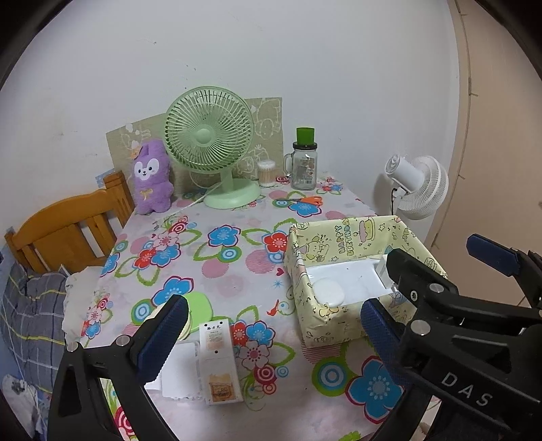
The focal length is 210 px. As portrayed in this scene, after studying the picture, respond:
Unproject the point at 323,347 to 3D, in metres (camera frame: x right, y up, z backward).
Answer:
(0.067, -0.149, -0.248)

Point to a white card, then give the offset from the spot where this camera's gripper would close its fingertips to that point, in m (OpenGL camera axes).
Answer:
(176, 373), offset (-0.128, -0.147, -0.082)

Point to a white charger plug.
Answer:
[383, 268]

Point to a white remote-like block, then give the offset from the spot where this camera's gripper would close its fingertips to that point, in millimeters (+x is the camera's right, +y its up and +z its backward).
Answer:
(219, 363), offset (-67, -121, -87)

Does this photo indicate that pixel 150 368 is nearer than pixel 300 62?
Yes

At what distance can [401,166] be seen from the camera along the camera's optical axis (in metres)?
0.638

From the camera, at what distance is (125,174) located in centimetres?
55.7

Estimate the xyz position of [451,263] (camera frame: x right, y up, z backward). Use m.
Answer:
(1.168, -0.174, -0.993)

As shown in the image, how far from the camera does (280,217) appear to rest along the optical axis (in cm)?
50.3

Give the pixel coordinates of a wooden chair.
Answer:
(68, 231)

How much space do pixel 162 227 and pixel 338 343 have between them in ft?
1.606

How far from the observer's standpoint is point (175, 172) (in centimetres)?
61.6

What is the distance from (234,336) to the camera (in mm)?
270

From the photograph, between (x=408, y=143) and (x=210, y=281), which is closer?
(x=210, y=281)

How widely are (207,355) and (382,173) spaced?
37.58 inches

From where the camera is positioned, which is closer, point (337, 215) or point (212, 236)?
point (212, 236)

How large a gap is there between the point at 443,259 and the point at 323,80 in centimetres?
129.7

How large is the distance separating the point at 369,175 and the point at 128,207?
38.13 inches

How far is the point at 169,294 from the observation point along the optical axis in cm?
32.7

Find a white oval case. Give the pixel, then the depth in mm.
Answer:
(328,291), 293 mm

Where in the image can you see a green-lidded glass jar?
(304, 166)

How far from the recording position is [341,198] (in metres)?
0.572

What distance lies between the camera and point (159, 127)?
513 millimetres
